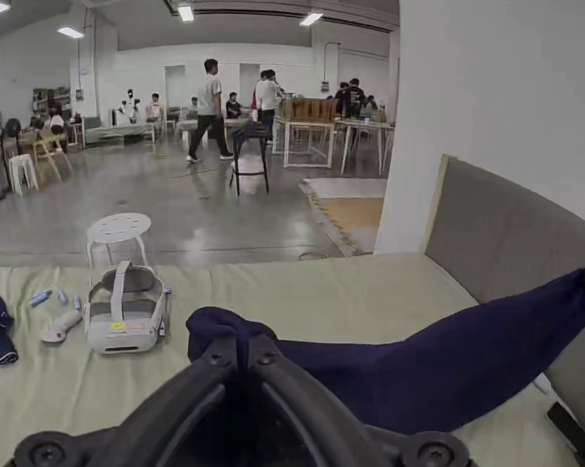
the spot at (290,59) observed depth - 537.0 cm
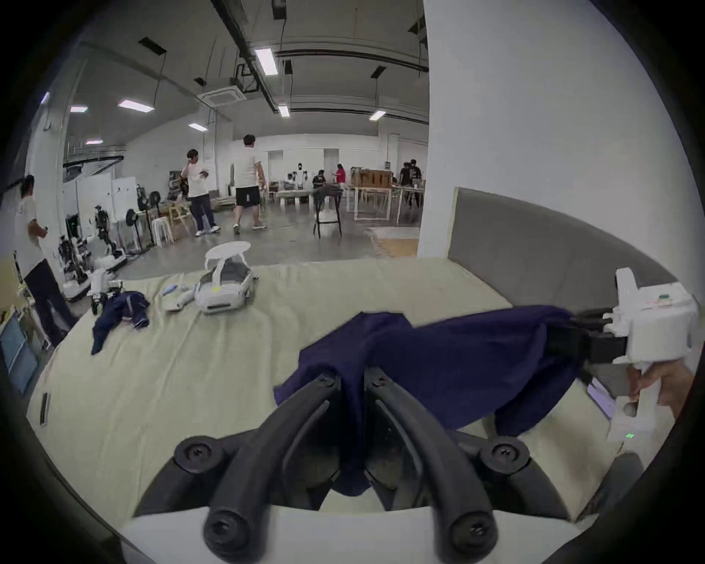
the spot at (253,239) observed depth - 303.0 cm
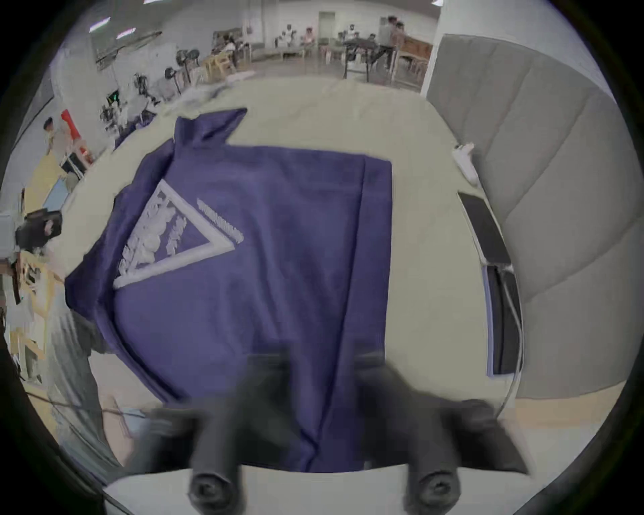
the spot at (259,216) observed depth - 24.6 cm
